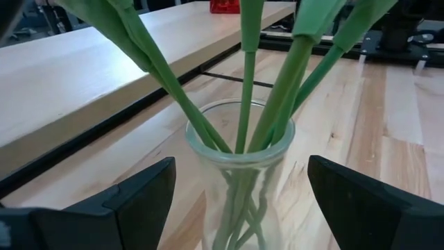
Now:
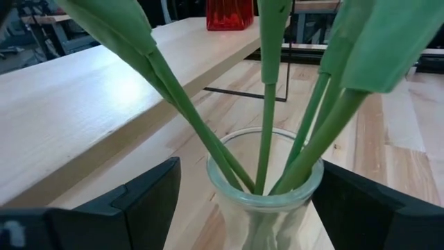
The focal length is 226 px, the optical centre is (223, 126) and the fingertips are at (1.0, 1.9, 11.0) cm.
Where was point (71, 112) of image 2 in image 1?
[69, 78]
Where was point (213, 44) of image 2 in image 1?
[214, 24]
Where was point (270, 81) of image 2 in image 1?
[250, 49]
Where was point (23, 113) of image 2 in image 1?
[25, 78]
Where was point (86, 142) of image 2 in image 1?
[78, 103]
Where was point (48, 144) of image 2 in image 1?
[44, 104]
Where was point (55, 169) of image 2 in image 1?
[46, 124]
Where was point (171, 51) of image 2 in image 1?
[172, 31]
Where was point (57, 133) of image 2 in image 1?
[54, 95]
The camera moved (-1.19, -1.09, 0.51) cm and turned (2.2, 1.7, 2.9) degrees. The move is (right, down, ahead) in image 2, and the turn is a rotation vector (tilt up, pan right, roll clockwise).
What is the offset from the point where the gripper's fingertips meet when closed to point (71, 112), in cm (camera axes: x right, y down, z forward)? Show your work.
In image 1: (69, 78)
Lens distortion: small
Corrected for the turn = (69, 78) rotated by (-2.2, -1.7, -2.9) degrees = (58, 94)
Shift in y = 94 - 112 = -18 px
Pixels from centre = 94 - 126 = -32 px
Depth = (focal length * move down - pixels from centre * move ahead) / shift = (226 * (-1.09) - (-32) * 0.51) / (-18) = (-246.34 - (-16.32)) / (-18) = -230.02 / (-18) = 12.8 cm
Right of the camera: about -8.8 cm
Down from the camera: about -0.9 cm
From the fingertips = (right, down, depth) - fingertips = (-8.8, -0.9, 12.8) - (1.0, 1.9, 11.0) = (-9.8, -2.8, 1.8) cm
Between the fingers? no
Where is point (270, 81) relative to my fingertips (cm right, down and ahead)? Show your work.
In image 1: (250, 49)
Lens distortion: small
Corrected for the turn = (250, 49) rotated by (-2.2, -1.7, -2.9) degrees = (239, 58)
Shift in x = 239 - 270 = -31 px
Pixels from centre = 239 - 223 = 16 px
Depth = (focal length * move right - pixels from centre * move ahead) / shift = (226 * (-1.19) - 16 * 0.51) / (-31) = (-268.94 - 8.16) / (-31) = -277.1 / (-31) = 8.9 cm
Right of the camera = (x - centre x) * depth / focal length = (270 - 223) * 8.9 / 226 = 1.9 cm
Down from the camera = (y - centre y) * depth / focal length = (81 - 126) * 8.9 / 226 = -1.8 cm
From the fingertips = (right, down, depth) - fingertips = (1.9, -1.8, 8.9) - (1.0, 1.9, 11.0) = (0.9, -3.7, -2.1) cm
Between the fingers? no
